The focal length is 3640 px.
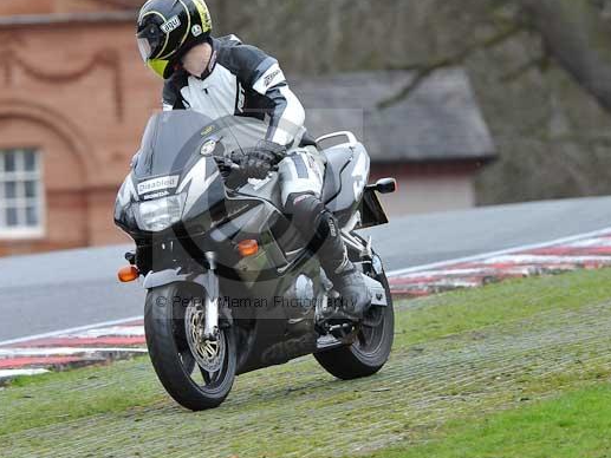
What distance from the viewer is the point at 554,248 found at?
2912 cm

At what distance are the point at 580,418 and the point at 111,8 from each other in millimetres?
59544

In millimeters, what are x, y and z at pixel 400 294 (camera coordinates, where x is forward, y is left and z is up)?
(25560, -663, -460)

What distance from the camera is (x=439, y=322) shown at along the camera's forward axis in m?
21.9

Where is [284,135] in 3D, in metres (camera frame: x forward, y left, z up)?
(17.06, 0.10, 0.44)

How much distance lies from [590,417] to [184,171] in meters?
2.80

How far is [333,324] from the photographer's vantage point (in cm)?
1743

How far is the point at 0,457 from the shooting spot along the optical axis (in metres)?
15.4

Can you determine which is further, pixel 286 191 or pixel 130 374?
pixel 130 374

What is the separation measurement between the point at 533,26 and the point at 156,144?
134 feet

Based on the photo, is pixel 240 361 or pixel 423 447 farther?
pixel 240 361

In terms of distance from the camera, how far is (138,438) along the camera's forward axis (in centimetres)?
1546

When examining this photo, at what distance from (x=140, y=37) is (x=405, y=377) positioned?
2.10 meters

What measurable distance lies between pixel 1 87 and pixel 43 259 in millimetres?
37246

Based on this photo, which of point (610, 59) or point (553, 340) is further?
point (610, 59)

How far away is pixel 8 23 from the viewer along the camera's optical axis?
72849 mm

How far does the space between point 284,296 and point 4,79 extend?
57343mm

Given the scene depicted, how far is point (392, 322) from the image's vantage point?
728 inches

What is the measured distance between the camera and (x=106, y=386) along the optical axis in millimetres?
19460

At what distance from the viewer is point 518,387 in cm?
1582

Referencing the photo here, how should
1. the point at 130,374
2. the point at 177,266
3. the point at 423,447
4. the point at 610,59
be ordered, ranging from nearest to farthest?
1. the point at 423,447
2. the point at 177,266
3. the point at 130,374
4. the point at 610,59

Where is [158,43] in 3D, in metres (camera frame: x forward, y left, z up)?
(16.99, 0.68, 0.87)

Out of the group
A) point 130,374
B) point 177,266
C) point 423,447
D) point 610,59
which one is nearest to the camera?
point 423,447
